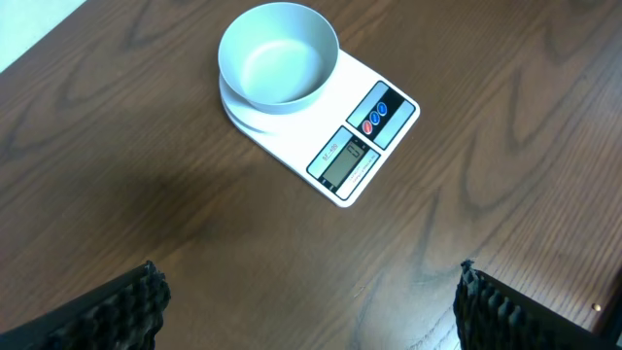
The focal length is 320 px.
Does the extended centerline of the gripper come within 3.7 cm of the red button? (yes/no) No.
The white scale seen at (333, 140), left of the hand or right of it? right
What's the z-distance of the red button from the camera? (Unit: cm) Round it. Number only. 35
How deep is the white scale relative to the fingertips, in the gripper's pointing direction? (Unit: cm) Round it. Number only. 26
